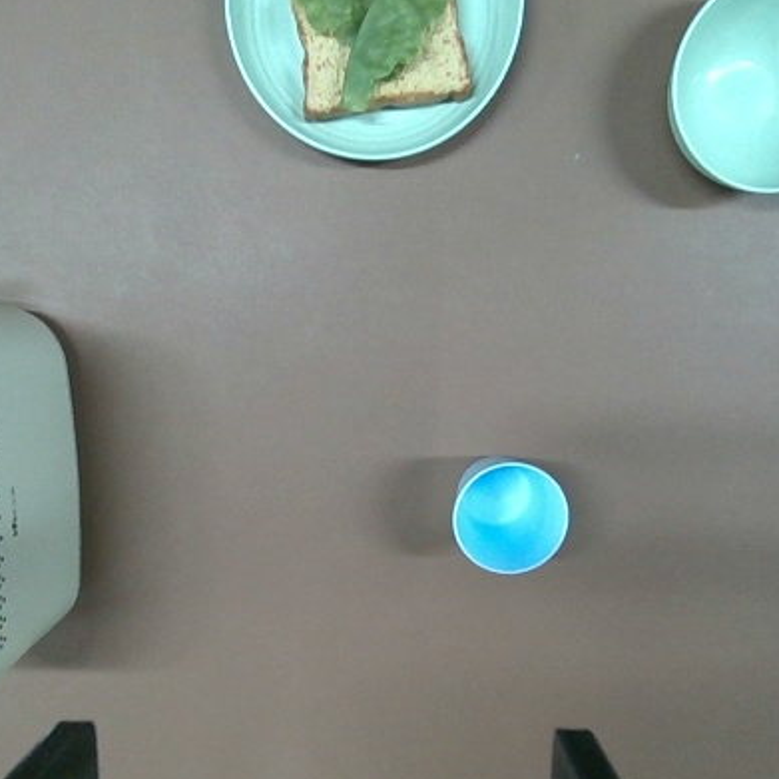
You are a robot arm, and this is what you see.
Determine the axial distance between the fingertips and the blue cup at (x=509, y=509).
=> 43.2 cm
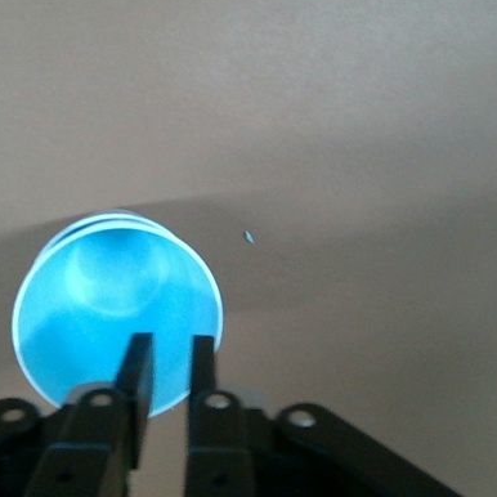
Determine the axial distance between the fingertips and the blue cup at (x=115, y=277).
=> 11.3 cm
